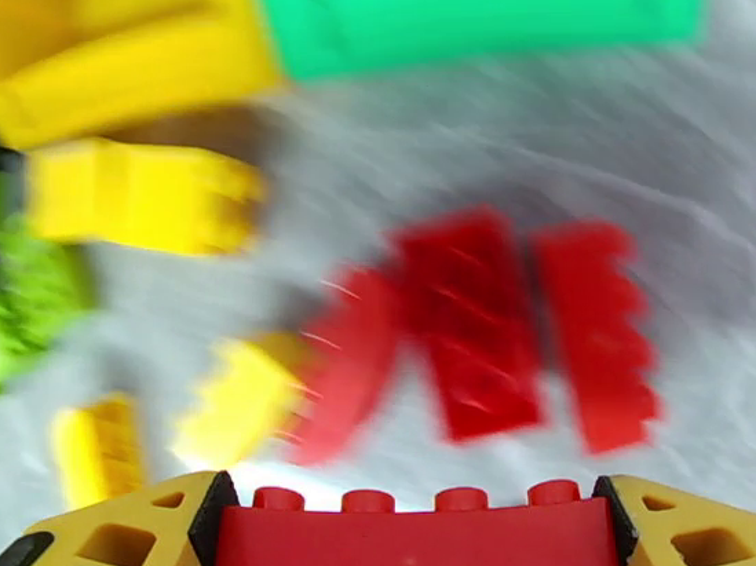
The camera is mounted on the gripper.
Q1. fingertips—the yellow plastic bin @ column 91, row 6 distance?
(A) 33.9 centimetres
(B) 23.1 centimetres
A1. B

